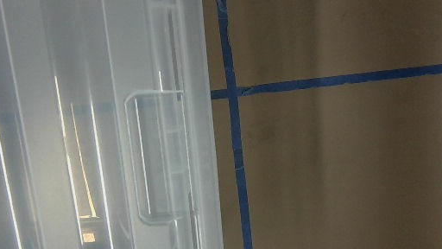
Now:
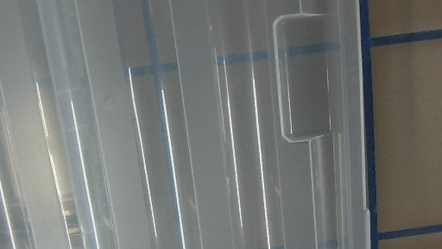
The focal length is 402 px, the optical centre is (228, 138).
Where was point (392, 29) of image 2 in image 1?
out of view
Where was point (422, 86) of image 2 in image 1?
out of view
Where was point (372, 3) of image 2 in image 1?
out of view
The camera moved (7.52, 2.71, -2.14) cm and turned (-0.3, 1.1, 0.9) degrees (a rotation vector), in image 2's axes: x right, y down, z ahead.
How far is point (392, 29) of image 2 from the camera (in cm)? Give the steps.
Same point in image 1: out of view, so can't triangulate
Estimated depth ≈ 45.3 cm
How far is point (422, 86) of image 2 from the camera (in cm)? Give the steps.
Same point in image 1: out of view, so can't triangulate
Estimated depth ≈ 46.8 cm
